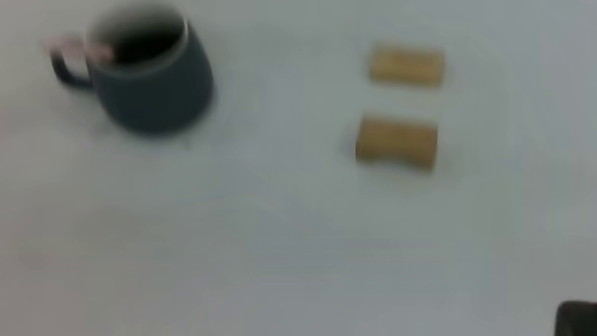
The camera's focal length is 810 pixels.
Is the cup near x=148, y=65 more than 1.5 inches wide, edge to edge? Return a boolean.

True

